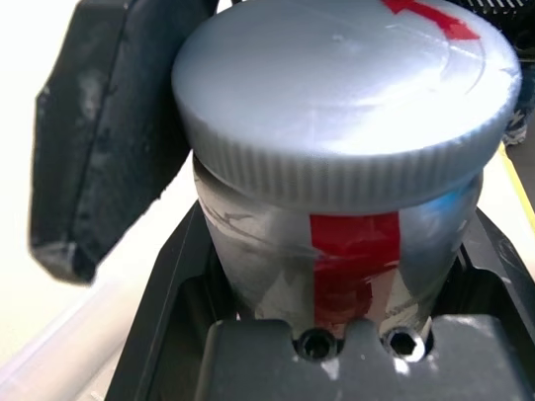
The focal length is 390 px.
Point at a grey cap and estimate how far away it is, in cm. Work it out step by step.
Position in the image: (330, 99)
Opposite edges: (176, 98), (515, 98)
Apparent size = 515 − 176 = 339 px
Physical size ≈ 5.4 cm
Distance = focal length × physical size / apparent size = 390 × 5.4 / 339 = 6.2 cm
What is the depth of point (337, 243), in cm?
6.5
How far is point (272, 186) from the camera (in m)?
0.059
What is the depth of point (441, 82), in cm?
6.2
